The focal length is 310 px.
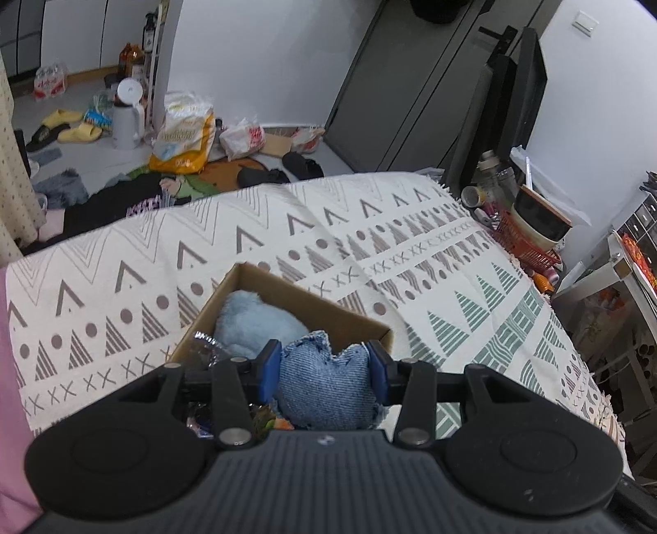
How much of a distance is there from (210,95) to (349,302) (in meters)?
1.114

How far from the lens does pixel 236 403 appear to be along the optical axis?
0.240ft

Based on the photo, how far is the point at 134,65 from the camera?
1058 millimetres

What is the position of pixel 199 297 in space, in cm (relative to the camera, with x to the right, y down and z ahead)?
(-13.8, 2.6, 31.7)

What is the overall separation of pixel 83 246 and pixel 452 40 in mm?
1334

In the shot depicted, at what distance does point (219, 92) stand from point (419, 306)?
1.152 meters

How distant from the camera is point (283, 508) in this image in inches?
1.58

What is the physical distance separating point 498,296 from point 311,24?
4.137 ft

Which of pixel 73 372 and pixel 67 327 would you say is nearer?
pixel 73 372

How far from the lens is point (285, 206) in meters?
0.444

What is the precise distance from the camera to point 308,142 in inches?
54.14

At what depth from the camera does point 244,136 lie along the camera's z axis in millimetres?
1159

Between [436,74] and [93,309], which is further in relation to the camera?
[436,74]

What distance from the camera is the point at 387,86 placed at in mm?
1196

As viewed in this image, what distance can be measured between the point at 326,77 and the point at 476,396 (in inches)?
61.47

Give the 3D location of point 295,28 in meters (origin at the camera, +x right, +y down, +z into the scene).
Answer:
(-0.121, -1.020, 0.964)

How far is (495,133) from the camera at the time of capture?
2.104 feet

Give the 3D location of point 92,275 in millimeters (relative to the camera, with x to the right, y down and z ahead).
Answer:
(-266, 2, 275)

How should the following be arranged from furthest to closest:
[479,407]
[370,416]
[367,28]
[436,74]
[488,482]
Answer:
[367,28], [436,74], [370,416], [479,407], [488,482]

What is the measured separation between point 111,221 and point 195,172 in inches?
17.28

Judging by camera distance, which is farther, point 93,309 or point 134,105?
point 134,105

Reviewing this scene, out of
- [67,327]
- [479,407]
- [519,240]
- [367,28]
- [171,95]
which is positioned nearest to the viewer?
[479,407]

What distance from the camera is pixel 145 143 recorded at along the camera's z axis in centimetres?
106.6
